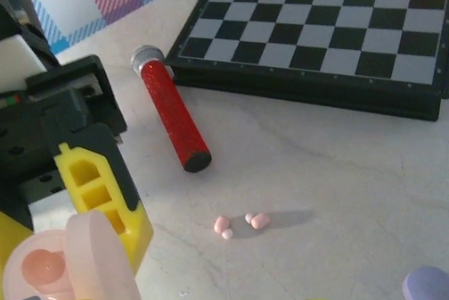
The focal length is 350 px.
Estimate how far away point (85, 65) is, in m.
0.159
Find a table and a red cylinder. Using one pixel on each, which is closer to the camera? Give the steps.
Table: at (331, 186), depth ≈ 40.0 cm
Red cylinder: at (173, 108), depth ≈ 46.9 cm
Comparison: 40.0 < 46.9
Closer to the camera: table
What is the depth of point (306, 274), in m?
0.363
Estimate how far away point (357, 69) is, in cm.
41.7
